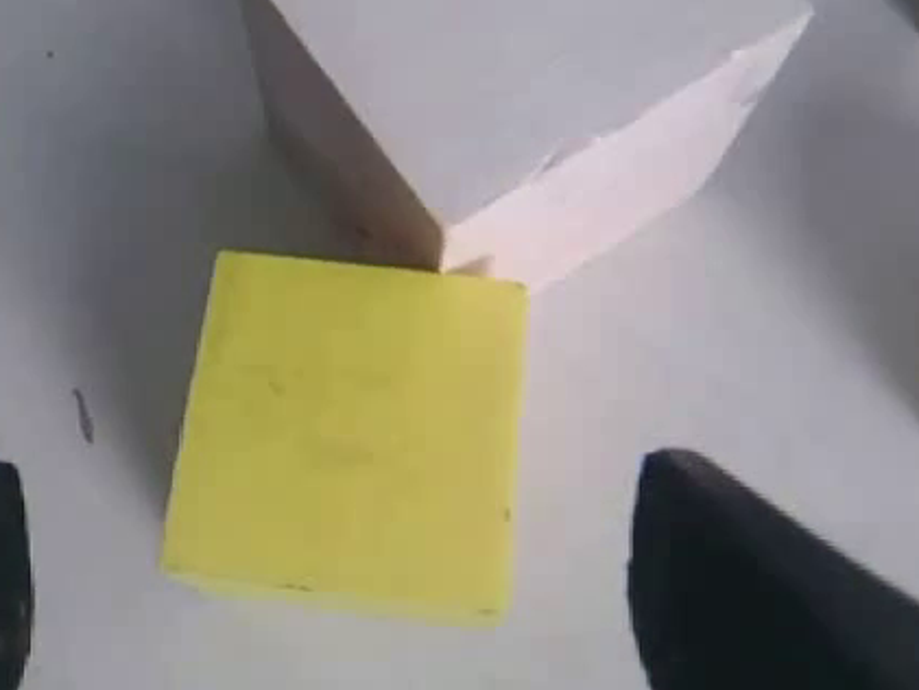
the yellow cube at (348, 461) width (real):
58 mm
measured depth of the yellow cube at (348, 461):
188 mm
